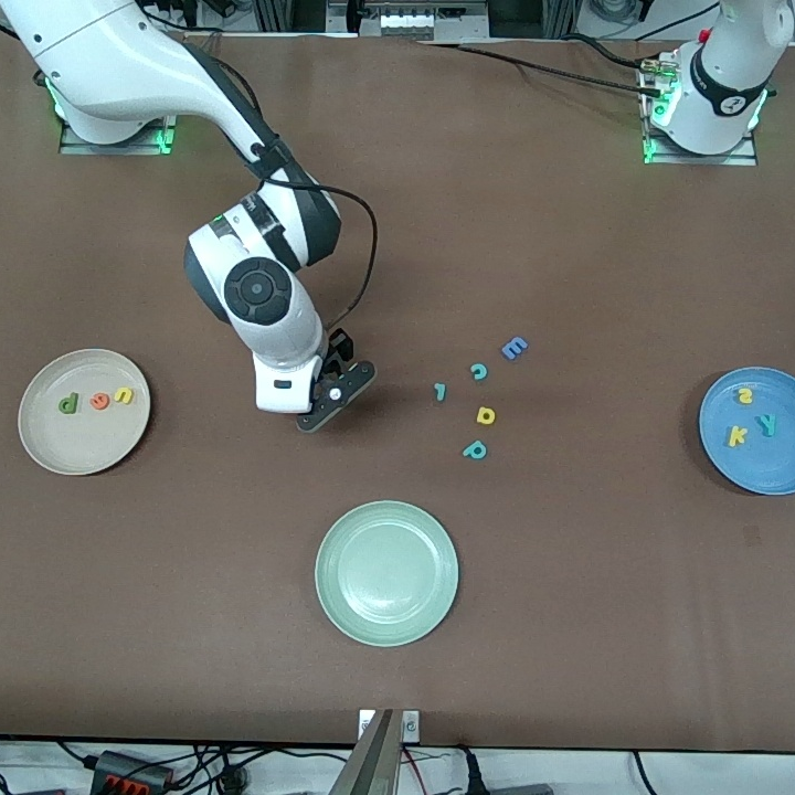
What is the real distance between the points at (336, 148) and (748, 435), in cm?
82.3
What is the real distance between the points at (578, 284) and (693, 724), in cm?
66.9
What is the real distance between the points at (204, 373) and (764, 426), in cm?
86.6
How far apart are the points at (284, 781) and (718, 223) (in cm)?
108.7
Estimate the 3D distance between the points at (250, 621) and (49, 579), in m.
0.296
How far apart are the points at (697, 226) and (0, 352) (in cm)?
115.7
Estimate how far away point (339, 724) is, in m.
0.965
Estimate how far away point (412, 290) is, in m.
1.187
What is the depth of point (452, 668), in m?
0.992
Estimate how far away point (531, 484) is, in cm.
107.3
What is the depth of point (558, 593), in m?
1.024
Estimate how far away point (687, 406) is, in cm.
111.1
